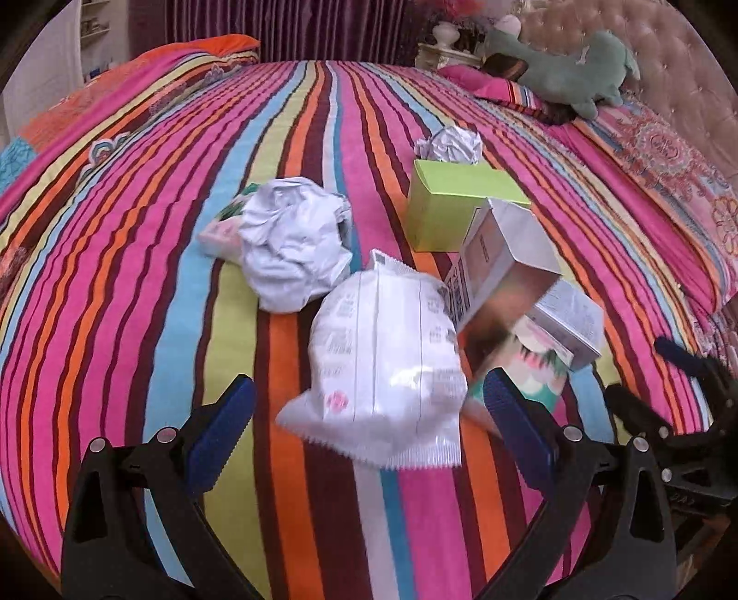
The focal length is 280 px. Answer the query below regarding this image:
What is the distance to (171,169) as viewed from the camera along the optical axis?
0.260m

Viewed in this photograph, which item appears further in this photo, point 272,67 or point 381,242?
point 272,67

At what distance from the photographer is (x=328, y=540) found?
97 millimetres

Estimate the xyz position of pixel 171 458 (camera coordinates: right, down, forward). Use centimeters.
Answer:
(-5.2, 4.2, 5.3)

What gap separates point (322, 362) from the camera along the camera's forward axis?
0.388 feet

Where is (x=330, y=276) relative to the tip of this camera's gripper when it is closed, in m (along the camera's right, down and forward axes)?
(-0.020, -0.047, 0.017)

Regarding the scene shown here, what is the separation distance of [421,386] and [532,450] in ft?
0.201

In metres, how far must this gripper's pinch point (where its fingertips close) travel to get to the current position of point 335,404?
0.027

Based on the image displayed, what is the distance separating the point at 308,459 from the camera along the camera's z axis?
0.121 meters

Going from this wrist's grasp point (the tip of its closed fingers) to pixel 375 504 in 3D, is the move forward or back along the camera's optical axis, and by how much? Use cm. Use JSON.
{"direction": "back", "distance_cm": 2.0}

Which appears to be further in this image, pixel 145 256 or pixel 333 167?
pixel 333 167

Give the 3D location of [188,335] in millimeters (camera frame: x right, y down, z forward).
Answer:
(-112, 22, 150)

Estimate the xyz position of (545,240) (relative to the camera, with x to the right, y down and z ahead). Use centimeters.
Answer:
(8.7, -2.9, 11.8)

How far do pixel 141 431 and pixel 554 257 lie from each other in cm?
23.6

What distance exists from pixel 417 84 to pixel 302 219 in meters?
0.850

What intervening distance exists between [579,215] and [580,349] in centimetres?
27.5

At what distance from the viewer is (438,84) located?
0.756 metres

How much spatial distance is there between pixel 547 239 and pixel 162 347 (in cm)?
22.7

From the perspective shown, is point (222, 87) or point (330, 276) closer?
point (330, 276)

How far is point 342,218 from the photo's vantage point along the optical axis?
142mm

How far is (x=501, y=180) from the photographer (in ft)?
0.622

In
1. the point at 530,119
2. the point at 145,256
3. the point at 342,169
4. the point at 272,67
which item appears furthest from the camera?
the point at 272,67

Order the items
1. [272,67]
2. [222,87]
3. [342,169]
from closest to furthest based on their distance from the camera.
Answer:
[342,169], [222,87], [272,67]

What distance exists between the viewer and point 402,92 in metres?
0.568

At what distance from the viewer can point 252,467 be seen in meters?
0.114

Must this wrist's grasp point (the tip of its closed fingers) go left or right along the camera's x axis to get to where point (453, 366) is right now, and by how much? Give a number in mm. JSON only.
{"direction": "right", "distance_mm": 41}

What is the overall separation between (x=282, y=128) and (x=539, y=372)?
0.408 m
